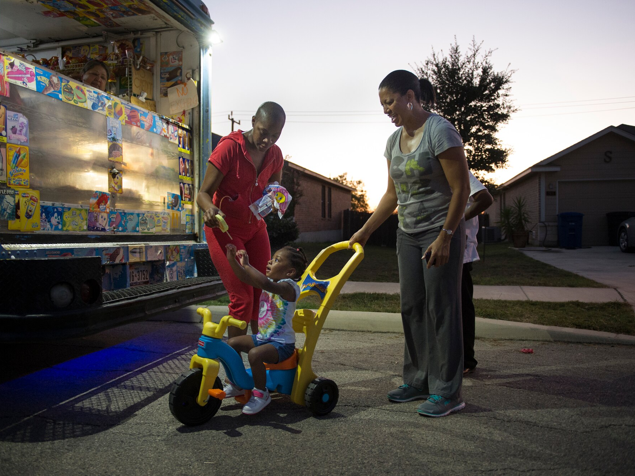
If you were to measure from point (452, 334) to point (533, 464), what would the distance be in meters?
0.86

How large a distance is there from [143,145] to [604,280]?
7.96 metres

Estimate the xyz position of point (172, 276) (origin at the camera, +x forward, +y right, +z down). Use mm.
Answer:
(4851, -1395, 376)

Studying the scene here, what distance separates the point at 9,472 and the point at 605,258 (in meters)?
14.5

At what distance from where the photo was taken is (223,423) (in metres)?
2.91

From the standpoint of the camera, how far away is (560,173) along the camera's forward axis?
20.8 m

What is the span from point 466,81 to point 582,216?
7104mm

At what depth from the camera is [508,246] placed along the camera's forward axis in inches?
834

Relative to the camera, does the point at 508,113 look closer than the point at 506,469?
No

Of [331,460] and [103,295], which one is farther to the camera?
[103,295]

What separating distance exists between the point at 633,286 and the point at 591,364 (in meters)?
4.45

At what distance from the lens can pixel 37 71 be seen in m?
3.57

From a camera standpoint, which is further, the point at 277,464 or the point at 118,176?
the point at 118,176

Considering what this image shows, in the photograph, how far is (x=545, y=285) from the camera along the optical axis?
27.0ft

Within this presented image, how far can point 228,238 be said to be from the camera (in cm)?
329

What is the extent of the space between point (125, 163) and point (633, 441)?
420cm

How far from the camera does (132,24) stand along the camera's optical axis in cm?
533

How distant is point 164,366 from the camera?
166 inches

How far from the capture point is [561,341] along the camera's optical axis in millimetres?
5133

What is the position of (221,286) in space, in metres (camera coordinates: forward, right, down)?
(4.84, -0.92, 0.46)

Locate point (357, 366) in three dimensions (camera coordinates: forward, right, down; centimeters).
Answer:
(422, 33, 107)

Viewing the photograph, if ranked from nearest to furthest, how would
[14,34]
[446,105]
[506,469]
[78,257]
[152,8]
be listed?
[506,469], [78,257], [152,8], [14,34], [446,105]

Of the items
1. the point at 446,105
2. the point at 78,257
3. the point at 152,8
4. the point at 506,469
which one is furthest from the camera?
the point at 446,105
